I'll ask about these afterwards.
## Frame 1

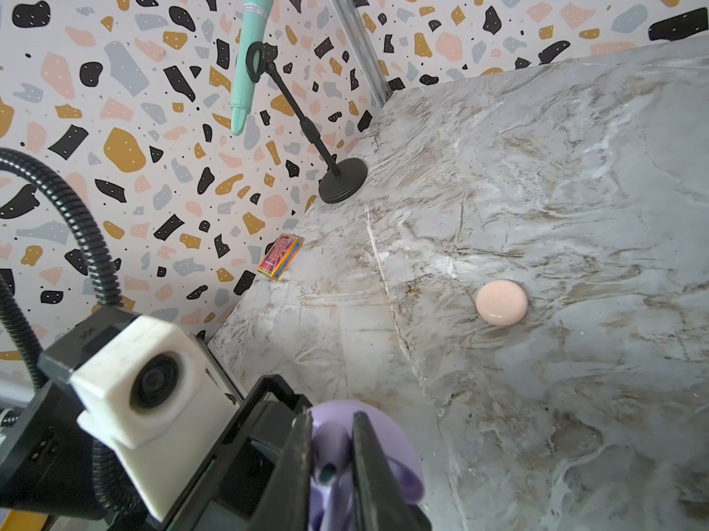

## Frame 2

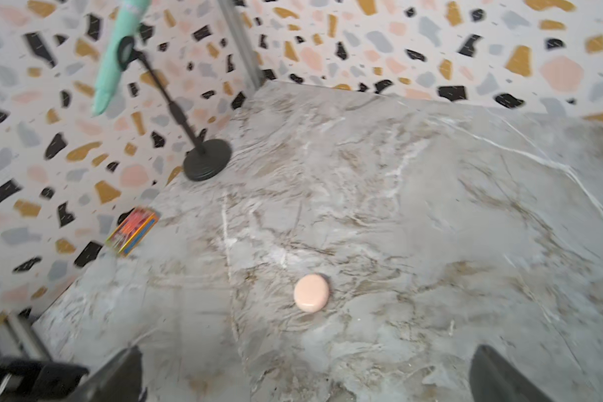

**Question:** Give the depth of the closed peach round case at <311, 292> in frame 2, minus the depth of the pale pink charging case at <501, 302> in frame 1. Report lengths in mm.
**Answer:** 133

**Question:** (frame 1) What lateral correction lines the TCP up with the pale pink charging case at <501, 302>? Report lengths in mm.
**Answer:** right 183

